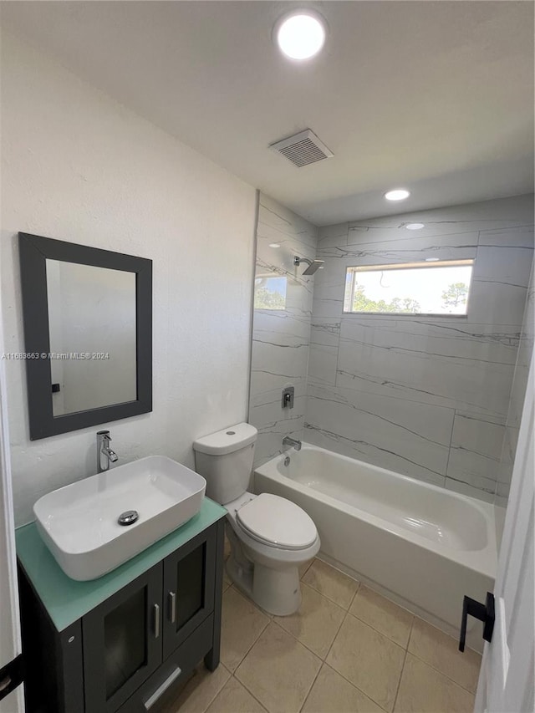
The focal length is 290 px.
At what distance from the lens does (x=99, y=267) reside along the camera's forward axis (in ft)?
4.13

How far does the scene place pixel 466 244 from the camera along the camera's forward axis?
81.0 inches

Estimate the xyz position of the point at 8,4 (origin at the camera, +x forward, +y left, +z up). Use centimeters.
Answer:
(86, 76, 103)

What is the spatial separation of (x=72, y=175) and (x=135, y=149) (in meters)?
0.33

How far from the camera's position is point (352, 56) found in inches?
38.1

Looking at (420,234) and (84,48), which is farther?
(420,234)

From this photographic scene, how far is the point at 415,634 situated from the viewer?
159cm

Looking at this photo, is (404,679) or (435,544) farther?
(435,544)

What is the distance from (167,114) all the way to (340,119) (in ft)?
2.49

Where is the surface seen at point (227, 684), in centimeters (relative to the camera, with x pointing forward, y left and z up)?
(133, 18, -148)

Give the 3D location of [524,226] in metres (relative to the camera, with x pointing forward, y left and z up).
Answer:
(1.88, -1.65, 0.83)

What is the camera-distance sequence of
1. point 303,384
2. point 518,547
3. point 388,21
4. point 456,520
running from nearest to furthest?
point 518,547, point 388,21, point 456,520, point 303,384

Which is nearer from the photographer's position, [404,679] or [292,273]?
[404,679]

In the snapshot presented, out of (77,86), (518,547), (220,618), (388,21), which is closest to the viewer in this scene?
(518,547)

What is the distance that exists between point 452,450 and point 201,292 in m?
2.11

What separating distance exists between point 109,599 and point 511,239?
109 inches

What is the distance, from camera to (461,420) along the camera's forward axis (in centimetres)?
213

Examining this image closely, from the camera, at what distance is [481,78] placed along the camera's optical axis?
1.02 m

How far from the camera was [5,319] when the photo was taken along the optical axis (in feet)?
3.32

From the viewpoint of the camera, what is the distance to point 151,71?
3.51 feet

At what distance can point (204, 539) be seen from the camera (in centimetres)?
124

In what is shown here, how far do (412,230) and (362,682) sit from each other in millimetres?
2712

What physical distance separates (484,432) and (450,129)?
1.86 meters
